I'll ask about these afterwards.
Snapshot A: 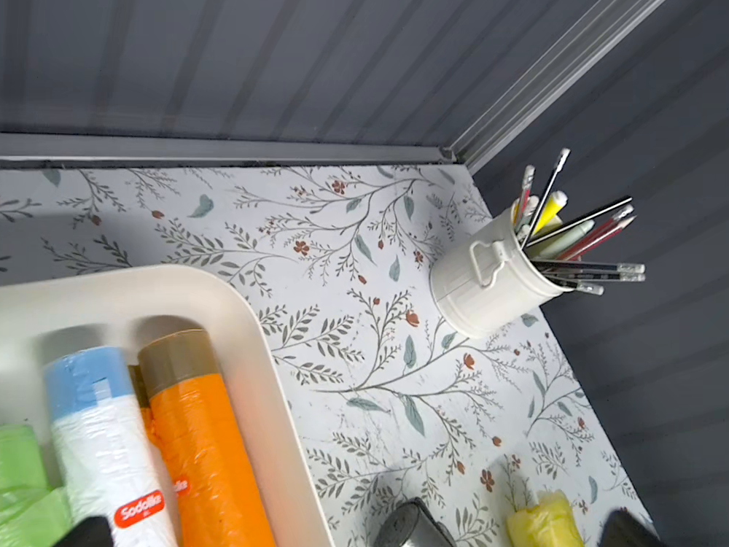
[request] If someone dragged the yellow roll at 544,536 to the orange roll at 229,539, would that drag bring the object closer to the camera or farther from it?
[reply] Closer
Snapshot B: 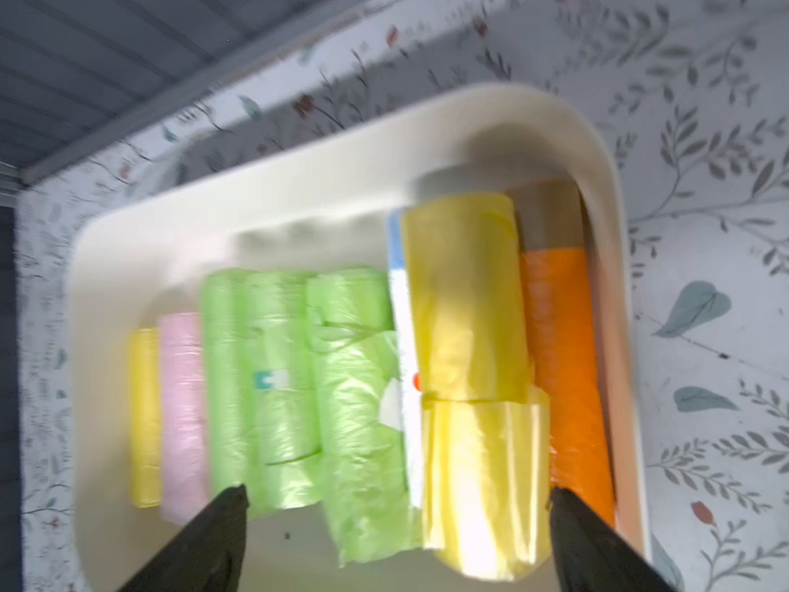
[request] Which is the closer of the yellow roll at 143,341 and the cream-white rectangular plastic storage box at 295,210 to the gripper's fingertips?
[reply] The cream-white rectangular plastic storage box
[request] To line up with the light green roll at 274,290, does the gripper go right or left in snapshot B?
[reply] Left
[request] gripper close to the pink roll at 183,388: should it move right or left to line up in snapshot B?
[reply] Left
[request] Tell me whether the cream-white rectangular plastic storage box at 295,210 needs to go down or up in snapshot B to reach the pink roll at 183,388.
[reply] Down
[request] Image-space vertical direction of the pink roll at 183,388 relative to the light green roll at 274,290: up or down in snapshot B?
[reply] Down
